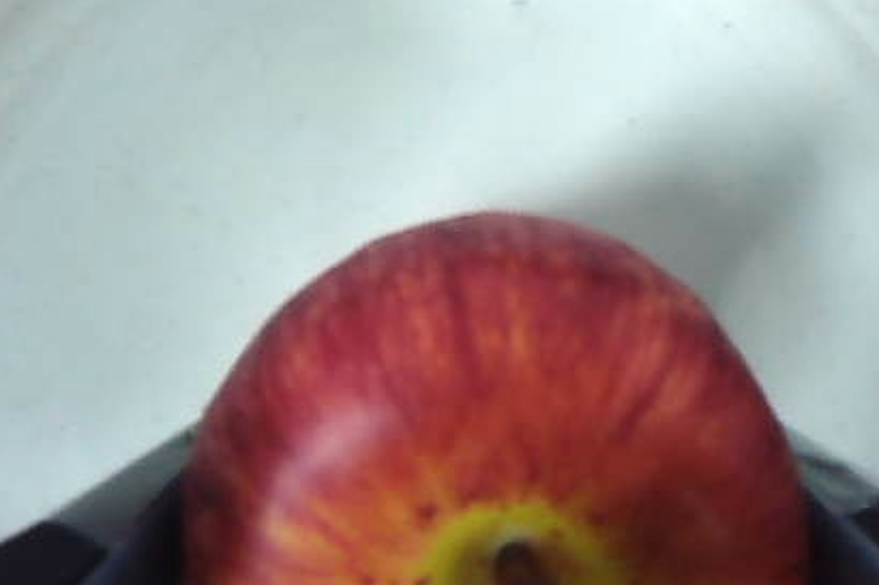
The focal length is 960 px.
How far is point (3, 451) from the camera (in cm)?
15.9
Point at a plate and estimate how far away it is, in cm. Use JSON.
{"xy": [213, 61], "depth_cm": 16.9}
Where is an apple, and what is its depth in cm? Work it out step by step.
Pixel: (496, 485)
Endpoints: (187, 488), (800, 488)
Size in pixels = 800 - 187 = 613 px
Physical size ~ 6.2 cm
Distance = focal length * physical size / size in pixels = 960 * 6.2 / 613 = 9.7 cm
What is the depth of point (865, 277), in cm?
15.6
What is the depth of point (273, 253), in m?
0.164
